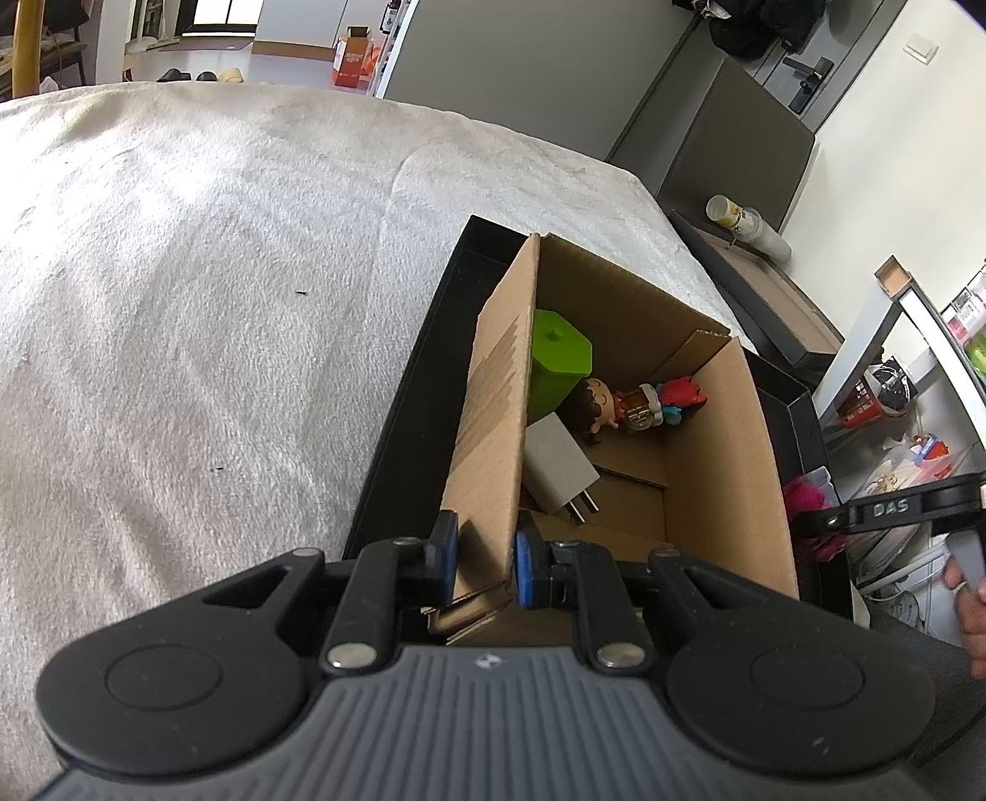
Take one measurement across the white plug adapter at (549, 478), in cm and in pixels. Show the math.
Actual size ≈ 3.6 cm
Edges: (529, 493), (584, 454)
Size in the image = sqrt((584 - 529)^2 + (493 - 454)^2) = 67 px
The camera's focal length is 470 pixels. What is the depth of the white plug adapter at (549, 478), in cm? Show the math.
Depth = focal length * actual size / size in the image = 470 * 3.6 / 67 = 25.3 cm
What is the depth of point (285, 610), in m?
0.069
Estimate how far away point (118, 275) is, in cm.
21.8
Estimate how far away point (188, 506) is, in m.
0.174
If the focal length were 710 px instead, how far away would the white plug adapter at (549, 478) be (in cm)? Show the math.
Depth = focal length * actual size / size in the image = 710 * 3.6 / 67 = 38.1 cm
